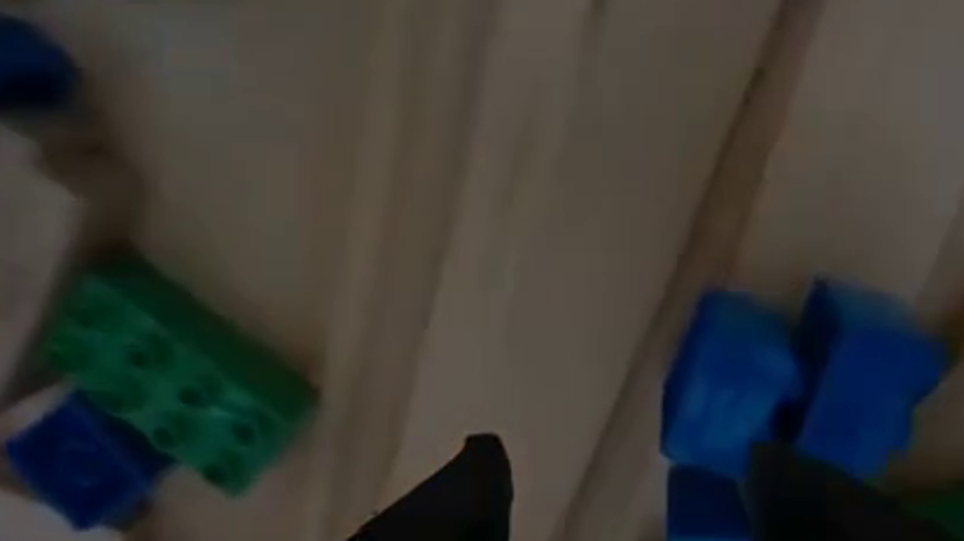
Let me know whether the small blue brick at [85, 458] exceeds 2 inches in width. No.
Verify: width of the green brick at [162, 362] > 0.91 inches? Yes.
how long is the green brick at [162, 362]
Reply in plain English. Lengthwise, the green brick at [162, 362] comes in at around 2.6 inches.
